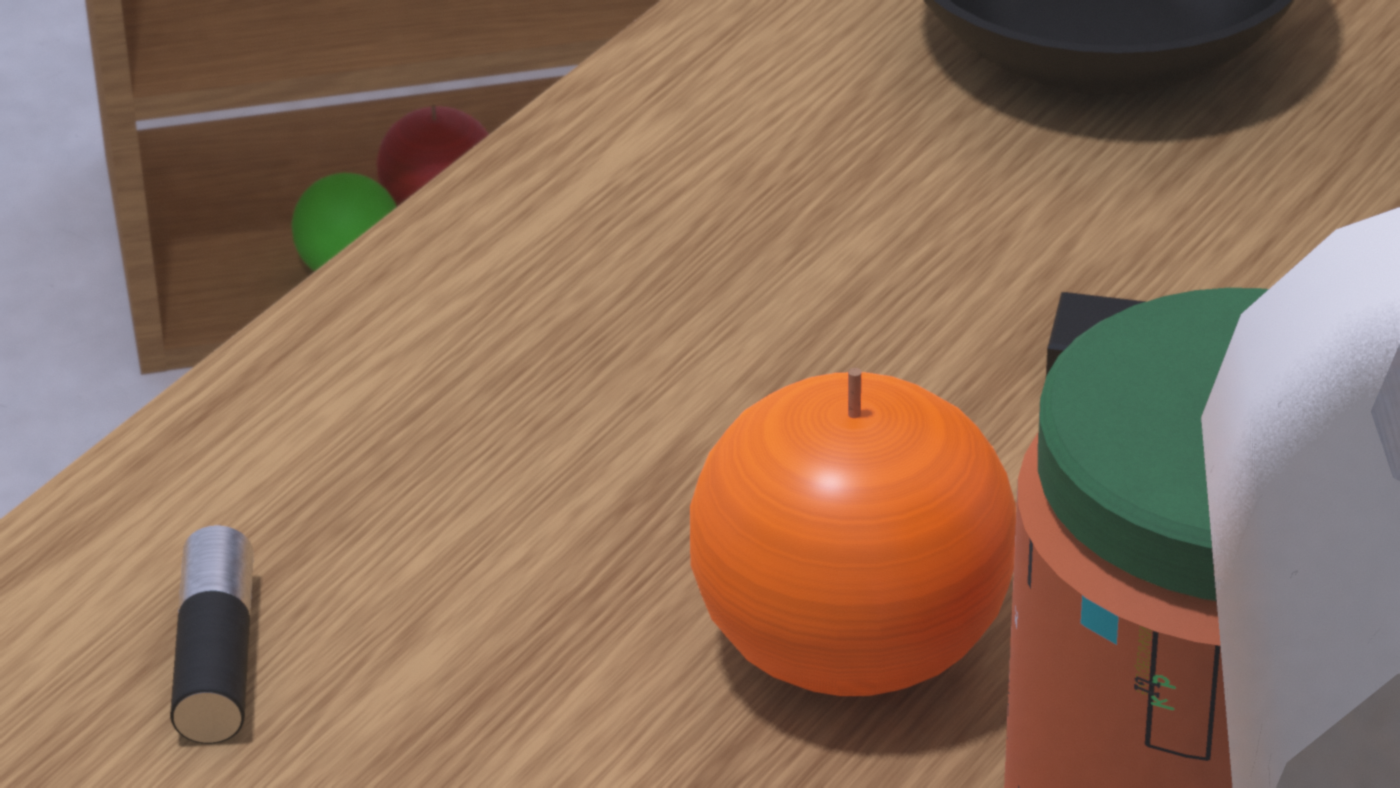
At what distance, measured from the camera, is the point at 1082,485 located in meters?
0.654

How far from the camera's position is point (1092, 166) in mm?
907

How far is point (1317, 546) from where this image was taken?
1.762 feet

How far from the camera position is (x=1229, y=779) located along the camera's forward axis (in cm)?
66.7

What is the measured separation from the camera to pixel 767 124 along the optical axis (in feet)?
3.029

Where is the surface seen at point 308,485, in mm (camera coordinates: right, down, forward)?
(-82, 19, 818)

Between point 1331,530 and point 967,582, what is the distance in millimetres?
202

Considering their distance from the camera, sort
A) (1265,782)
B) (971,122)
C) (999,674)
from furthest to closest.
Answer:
(971,122) → (999,674) → (1265,782)

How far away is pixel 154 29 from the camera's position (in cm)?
229.6

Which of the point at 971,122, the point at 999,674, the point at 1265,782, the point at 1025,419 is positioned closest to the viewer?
the point at 1265,782

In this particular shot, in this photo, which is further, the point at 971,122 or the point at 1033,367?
the point at 971,122

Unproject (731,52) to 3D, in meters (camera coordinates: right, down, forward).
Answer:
(0.008, -0.083, 0.948)

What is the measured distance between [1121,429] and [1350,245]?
94 millimetres

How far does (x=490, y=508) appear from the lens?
0.811 metres

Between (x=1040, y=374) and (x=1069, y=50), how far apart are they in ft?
0.299

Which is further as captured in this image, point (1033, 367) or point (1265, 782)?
point (1033, 367)

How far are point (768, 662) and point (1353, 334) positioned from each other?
20.8 cm

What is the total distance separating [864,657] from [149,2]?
5.417 ft

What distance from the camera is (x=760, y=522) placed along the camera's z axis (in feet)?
2.397

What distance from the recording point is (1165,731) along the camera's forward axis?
665 millimetres

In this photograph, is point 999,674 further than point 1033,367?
No

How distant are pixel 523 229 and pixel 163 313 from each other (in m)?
1.515

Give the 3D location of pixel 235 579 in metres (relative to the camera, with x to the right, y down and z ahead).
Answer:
(-0.092, 0.037, 0.774)
